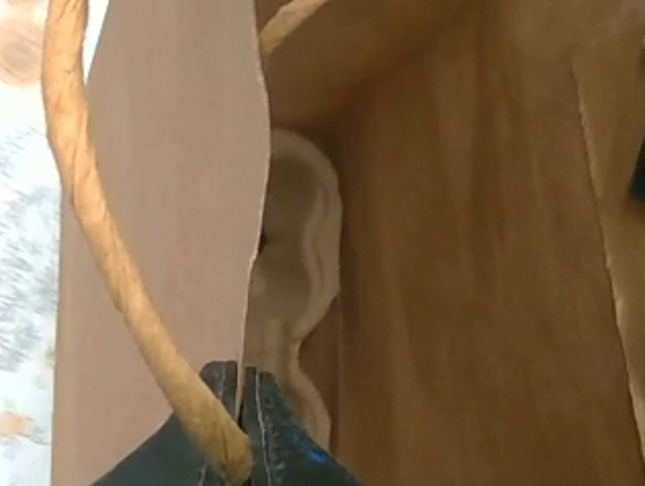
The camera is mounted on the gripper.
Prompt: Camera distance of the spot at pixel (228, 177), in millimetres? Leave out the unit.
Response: 142

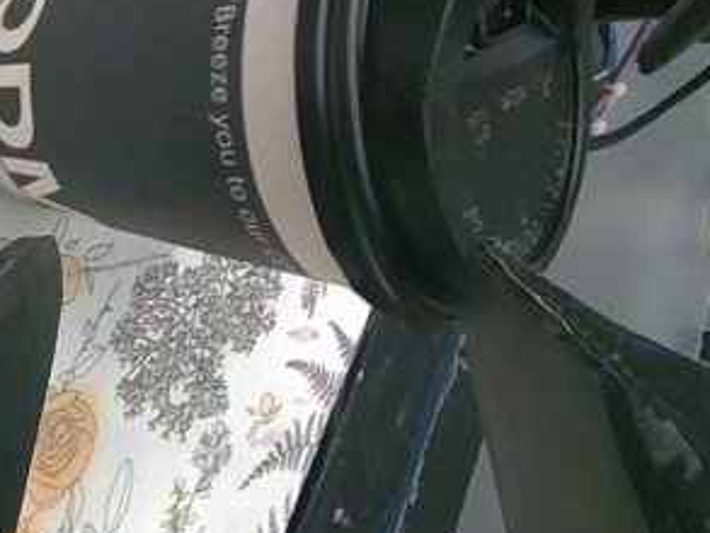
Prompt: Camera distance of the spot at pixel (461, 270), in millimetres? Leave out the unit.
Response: 152

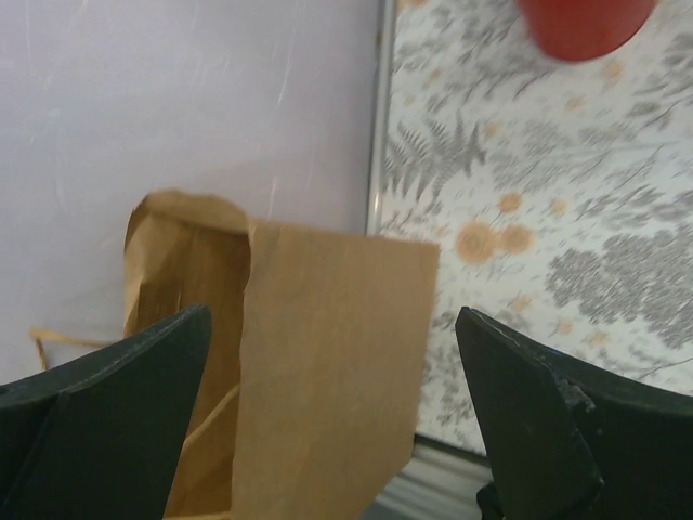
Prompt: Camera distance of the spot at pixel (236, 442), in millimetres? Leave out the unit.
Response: 227

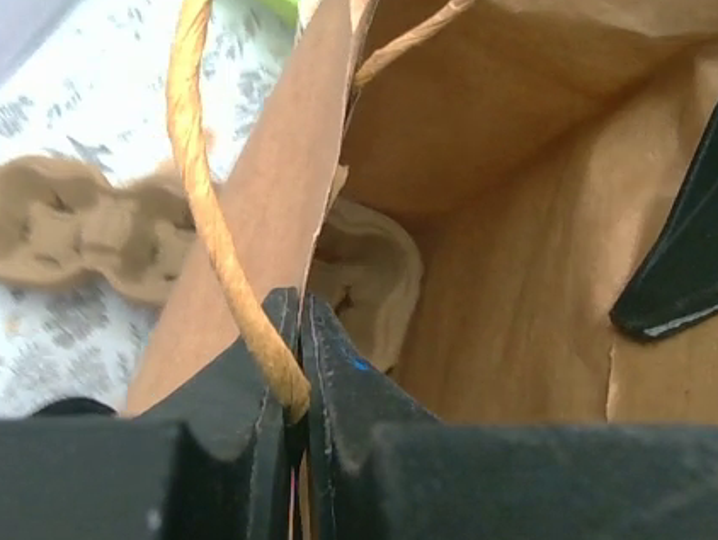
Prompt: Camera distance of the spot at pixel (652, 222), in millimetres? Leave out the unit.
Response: 214

